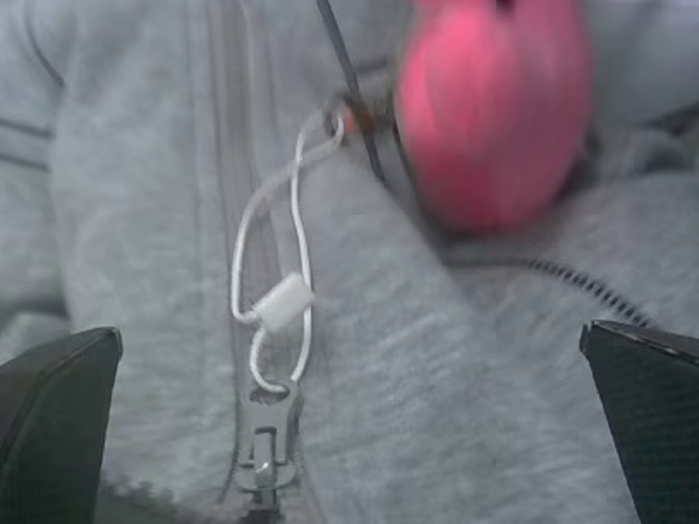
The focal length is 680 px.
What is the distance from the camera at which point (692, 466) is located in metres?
0.081

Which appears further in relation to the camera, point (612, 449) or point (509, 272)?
point (509, 272)

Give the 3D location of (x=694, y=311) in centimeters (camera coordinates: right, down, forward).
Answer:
(7.5, 1.1, 15.6)

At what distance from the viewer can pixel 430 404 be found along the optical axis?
0.121 m

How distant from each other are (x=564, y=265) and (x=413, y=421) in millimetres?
66

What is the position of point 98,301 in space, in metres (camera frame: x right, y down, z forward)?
(-0.053, 0.008, 0.138)

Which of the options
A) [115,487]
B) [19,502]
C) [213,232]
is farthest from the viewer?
[213,232]

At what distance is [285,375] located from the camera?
12.6 centimetres

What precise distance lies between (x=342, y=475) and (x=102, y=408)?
4.4cm

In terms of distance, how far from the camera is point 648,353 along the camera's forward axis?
90 mm

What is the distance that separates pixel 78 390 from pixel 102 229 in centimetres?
8.0

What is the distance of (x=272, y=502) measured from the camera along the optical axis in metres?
0.106

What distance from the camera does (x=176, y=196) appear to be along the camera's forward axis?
0.160 m

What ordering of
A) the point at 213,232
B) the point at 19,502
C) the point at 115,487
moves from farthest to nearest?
the point at 213,232, the point at 115,487, the point at 19,502

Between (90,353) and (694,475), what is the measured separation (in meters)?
0.075

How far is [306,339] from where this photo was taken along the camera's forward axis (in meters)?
0.130

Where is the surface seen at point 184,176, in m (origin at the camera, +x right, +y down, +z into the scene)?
(-0.041, -0.021, 0.166)

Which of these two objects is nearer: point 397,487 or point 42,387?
point 42,387

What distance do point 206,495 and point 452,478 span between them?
0.041 meters

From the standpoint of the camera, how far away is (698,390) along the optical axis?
0.081 meters

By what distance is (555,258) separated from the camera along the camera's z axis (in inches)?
6.64

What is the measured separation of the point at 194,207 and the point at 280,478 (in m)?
0.074

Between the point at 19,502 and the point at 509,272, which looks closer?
the point at 19,502
